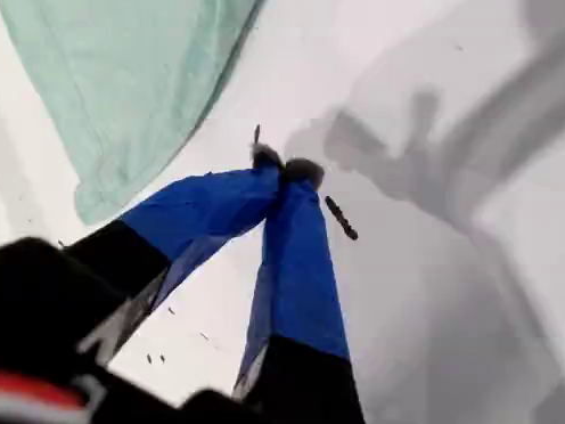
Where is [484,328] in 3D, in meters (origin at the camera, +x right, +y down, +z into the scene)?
(0.052, 0.030, 0.144)

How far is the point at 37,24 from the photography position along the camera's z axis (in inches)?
10.42

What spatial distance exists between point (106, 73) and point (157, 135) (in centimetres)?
4.3

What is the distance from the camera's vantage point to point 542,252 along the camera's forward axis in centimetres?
13.3

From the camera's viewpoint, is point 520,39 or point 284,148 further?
point 284,148

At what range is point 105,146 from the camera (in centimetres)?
24.2

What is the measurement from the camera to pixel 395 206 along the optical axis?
155 mm

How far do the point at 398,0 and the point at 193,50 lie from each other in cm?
7.9

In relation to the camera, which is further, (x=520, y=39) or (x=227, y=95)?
(x=227, y=95)

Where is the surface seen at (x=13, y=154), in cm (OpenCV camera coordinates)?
(-14.7, -3.1, 30.6)

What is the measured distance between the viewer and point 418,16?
14.3 cm

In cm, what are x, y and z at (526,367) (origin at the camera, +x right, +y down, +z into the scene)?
(6.0, 3.9, 13.9)

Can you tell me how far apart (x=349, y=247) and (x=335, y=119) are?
0.038 m

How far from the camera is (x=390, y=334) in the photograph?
0.162 m

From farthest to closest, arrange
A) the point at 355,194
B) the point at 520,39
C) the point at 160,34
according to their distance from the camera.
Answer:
the point at 160,34 > the point at 355,194 > the point at 520,39

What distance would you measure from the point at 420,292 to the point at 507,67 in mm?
61

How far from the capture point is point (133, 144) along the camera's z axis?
0.227m

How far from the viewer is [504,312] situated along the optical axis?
0.141 metres

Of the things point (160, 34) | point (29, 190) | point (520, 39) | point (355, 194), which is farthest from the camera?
point (29, 190)

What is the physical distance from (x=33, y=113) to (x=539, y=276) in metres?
0.246

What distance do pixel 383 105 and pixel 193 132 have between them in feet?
0.252

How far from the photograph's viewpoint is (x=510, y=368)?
0.141 meters

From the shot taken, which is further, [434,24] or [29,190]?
[29,190]
